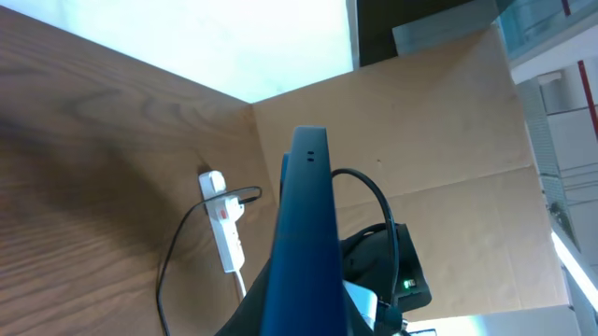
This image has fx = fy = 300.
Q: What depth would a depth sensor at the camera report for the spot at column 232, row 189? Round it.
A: Approx. 74 cm.
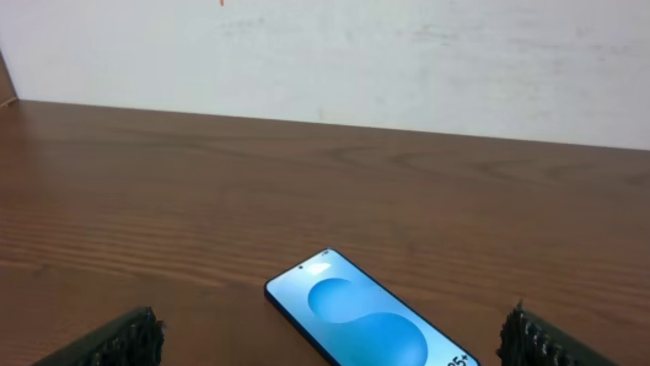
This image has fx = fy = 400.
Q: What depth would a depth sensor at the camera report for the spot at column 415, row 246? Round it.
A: Approx. 38 cm.
